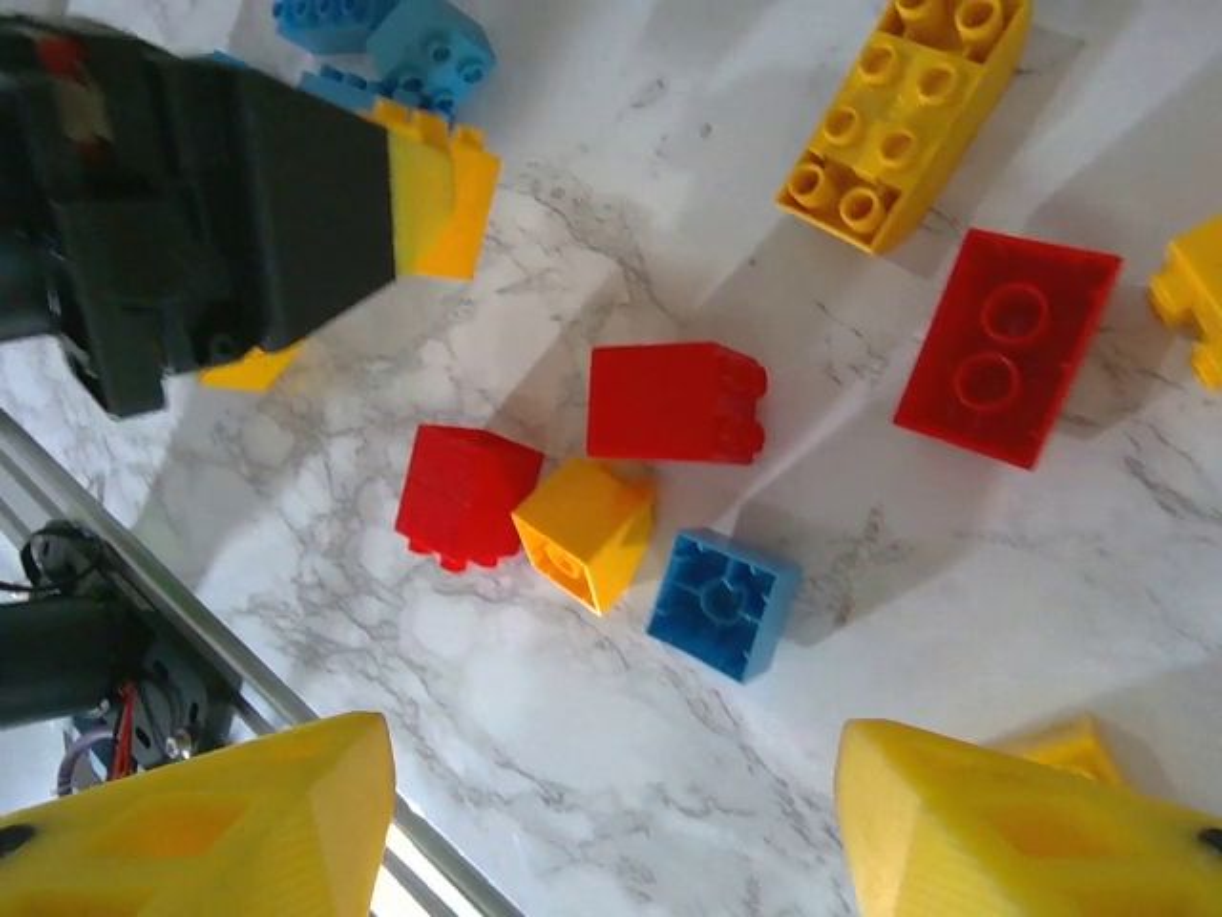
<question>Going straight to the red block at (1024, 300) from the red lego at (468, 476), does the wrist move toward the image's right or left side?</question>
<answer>right</answer>
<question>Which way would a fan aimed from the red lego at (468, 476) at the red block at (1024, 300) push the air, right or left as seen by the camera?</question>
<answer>right</answer>
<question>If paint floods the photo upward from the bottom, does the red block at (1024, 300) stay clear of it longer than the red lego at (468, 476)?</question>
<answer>yes</answer>
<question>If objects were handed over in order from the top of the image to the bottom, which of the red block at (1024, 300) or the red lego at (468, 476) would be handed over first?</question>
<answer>the red block</answer>
